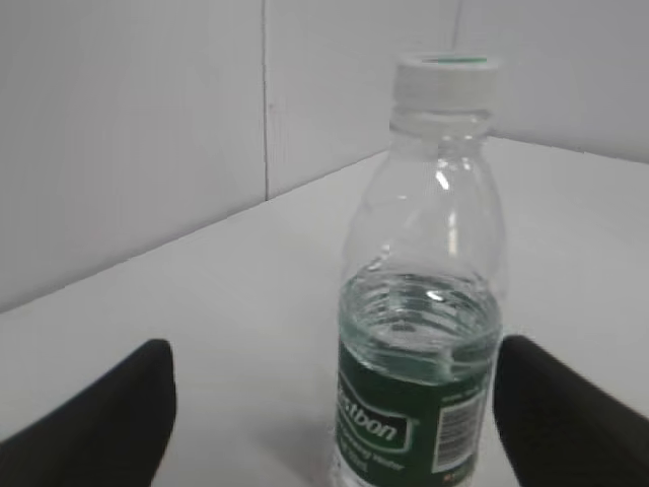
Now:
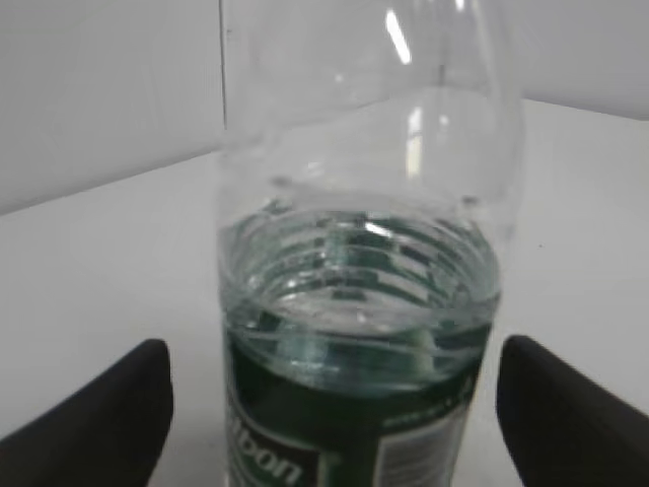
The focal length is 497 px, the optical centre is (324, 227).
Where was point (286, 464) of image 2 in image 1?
[387, 427]
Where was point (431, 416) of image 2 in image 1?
[468, 395]
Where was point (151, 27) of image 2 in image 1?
[213, 113]
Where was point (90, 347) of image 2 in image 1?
[207, 371]
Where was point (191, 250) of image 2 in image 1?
[260, 293]
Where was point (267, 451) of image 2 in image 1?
[374, 421]
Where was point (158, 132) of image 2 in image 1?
[217, 194]
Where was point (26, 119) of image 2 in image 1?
[124, 194]
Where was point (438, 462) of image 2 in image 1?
[472, 424]
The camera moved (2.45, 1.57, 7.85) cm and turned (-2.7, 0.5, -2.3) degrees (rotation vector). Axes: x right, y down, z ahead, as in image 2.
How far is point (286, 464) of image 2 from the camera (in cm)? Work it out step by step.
Same point in image 1: (387, 427)
Lens distortion: small
Without the rotation = (387, 427) rotated by (2.7, -0.5, 2.3) degrees = (374, 402)
Parallax in x = 374 − 286 = 88 px
Pixels from centre = 374 − 324 = 50 px
Depth = (focal length × move right − pixels from centre × move ahead) / parallax = (497 × 2.45 − 50 × 7.85) / 88 = (1217.65 − 392.5) / 88 = 825.15 / 88 = 9.4 cm
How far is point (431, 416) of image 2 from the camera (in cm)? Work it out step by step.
Same point in image 1: (468, 395)
Lens distortion: small
Without the rotation = (468, 395) rotated by (2.7, -0.5, 2.3) degrees = (455, 374)
Parallax in y = 374 − 416 = -42 px
Pixels from centre = 374 − 227 = 147 px
Depth = (focal length × move down − pixels from centre × move ahead) / parallax = (497 × 1.57 − 147 × 7.85) / (-42) = (780.29 − 1153.95) / (-42) = -373.66 / (-42) = 8.9 cm
